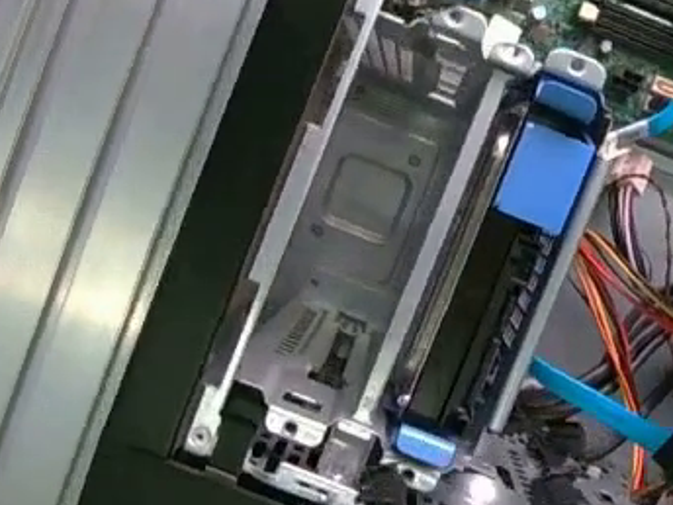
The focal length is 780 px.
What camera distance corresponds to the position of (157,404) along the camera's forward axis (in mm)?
210

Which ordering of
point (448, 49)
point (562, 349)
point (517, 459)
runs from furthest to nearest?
point (562, 349), point (517, 459), point (448, 49)

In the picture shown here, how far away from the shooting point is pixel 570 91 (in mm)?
200

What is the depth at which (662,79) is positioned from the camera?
329mm

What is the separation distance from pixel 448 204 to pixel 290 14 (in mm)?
67

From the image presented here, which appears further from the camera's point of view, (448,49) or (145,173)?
(145,173)

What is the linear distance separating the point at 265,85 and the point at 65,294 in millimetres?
234

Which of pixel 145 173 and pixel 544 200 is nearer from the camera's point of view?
pixel 544 200

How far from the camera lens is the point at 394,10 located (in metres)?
0.34

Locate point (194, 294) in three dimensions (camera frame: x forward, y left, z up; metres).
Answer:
(0.206, 0.036, -0.011)

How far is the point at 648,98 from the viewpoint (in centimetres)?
33.2

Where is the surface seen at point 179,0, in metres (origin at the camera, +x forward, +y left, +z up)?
(0.372, 0.075, 0.120)

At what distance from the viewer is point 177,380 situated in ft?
0.69

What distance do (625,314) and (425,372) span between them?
13.8cm

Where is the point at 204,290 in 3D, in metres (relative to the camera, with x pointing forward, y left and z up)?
(0.206, 0.034, -0.010)

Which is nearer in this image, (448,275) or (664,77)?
(448,275)

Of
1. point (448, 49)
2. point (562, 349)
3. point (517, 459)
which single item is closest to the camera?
point (448, 49)

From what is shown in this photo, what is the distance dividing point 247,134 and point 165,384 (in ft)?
0.23

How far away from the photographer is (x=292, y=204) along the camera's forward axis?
208mm

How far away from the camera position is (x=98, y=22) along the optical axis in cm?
37.7

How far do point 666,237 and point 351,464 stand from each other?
8.31 inches

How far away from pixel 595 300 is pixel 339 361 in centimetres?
10.3

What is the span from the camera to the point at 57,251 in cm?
39.1
